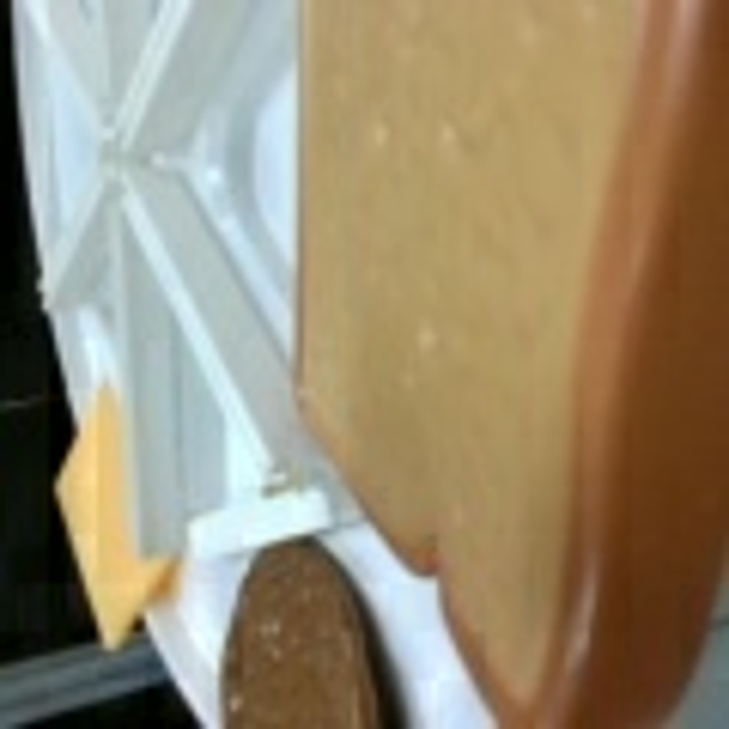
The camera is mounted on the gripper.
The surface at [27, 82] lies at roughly 0.282m from the camera.
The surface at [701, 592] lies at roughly 0.072m from the camera.
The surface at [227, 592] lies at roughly 0.226m from the camera.
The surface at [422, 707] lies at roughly 0.147m from the camera.
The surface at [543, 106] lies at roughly 0.069m from the camera.
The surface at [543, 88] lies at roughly 0.069m from the camera.
